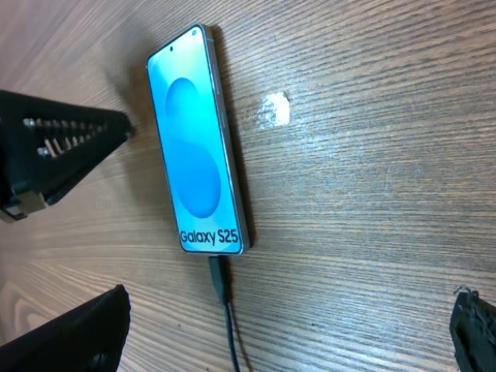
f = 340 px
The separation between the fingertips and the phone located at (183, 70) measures 0.18 metres.
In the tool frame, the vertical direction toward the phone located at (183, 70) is up.
